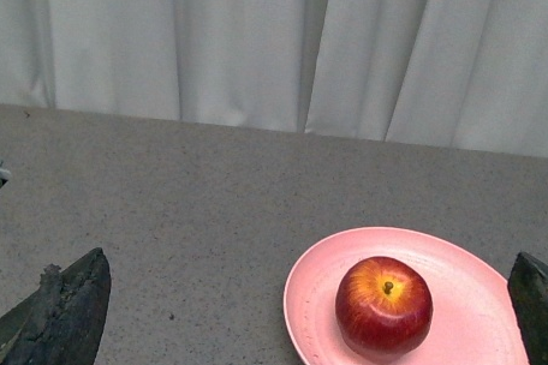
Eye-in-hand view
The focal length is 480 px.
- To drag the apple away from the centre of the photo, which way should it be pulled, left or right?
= right
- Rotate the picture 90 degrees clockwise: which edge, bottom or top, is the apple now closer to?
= bottom
